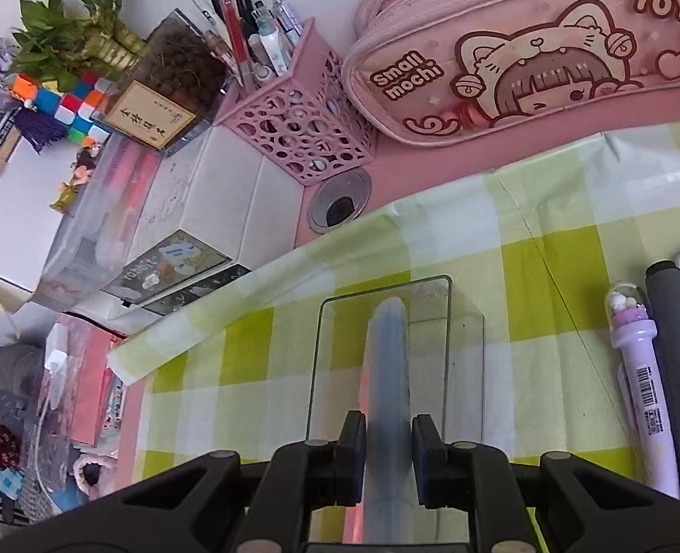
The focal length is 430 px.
farther item, point x=156, y=483 vs point x=567, y=219 ... Point x=567, y=219
distance camera to point x=288, y=230 ... 13 in
point x=288, y=230 → point x=210, y=123 length ... 4 in
more distant: point x=520, y=372 or point x=210, y=123 ... Point x=210, y=123
estimated depth of point x=536, y=217 ... 8 in
estimated depth of point x=556, y=402 ... 7 in
